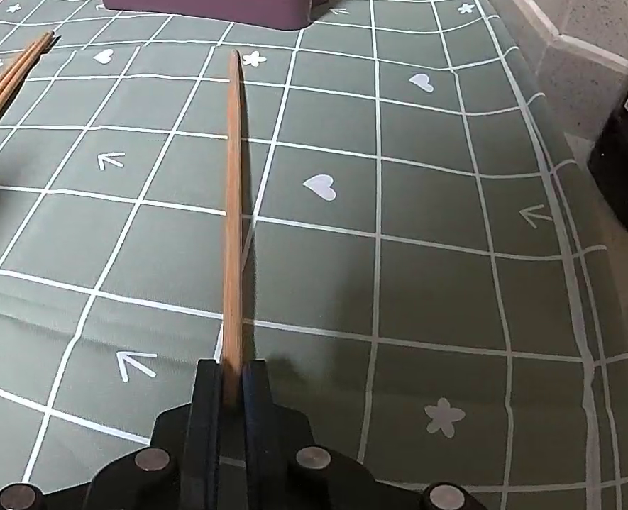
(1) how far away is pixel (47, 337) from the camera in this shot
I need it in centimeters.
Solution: 12.9 cm
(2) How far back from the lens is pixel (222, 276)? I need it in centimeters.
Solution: 15.2 cm
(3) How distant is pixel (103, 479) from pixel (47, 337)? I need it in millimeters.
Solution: 85 mm
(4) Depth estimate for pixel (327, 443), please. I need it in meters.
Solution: 0.121 m
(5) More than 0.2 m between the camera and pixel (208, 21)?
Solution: yes
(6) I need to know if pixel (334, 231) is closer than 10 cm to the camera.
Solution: no
